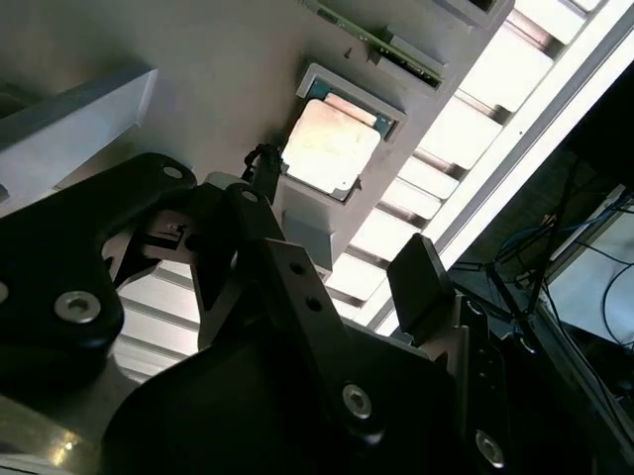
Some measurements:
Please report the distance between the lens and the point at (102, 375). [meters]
0.065 m.
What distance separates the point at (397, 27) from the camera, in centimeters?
18.9 cm.
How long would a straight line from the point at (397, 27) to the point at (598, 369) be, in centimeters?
192.7 cm.
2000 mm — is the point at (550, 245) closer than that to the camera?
Yes.
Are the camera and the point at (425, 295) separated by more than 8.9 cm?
Yes.
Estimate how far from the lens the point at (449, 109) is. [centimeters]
21.7 cm.
